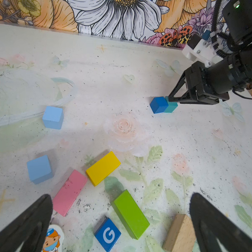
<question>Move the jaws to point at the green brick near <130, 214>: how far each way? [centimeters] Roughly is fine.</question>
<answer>2 centimetres to the right and 14 centimetres down</answer>
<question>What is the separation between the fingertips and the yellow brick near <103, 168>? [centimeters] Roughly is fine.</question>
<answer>17 centimetres</answer>
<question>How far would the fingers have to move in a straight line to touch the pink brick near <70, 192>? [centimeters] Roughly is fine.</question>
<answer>17 centimetres</answer>
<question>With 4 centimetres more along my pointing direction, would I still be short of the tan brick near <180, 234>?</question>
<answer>yes</answer>
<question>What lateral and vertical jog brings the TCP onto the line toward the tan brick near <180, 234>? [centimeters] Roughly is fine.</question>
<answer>10 centimetres to the right and 17 centimetres down</answer>
